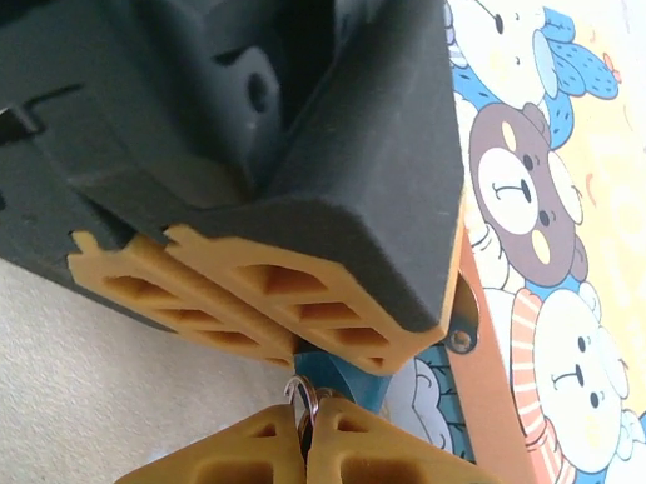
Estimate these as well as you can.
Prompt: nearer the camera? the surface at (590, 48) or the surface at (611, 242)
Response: surface at (611, 242)

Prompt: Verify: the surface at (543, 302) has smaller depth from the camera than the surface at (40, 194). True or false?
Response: False.

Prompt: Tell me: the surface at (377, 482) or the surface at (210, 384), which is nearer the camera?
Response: surface at (377, 482)

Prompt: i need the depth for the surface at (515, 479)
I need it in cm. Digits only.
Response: 10.8

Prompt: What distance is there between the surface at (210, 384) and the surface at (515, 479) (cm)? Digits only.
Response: 8.4

